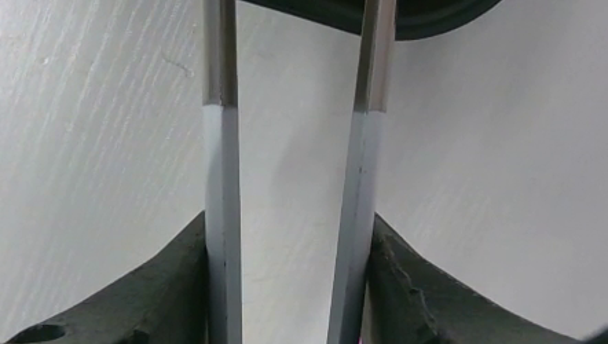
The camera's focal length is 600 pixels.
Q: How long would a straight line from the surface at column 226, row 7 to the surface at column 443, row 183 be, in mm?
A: 110 millimetres.
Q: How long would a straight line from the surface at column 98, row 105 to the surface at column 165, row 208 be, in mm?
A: 39 millimetres.
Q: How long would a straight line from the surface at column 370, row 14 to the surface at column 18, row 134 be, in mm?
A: 118 millimetres.
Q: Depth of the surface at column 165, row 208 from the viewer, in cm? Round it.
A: 19 centimetres.
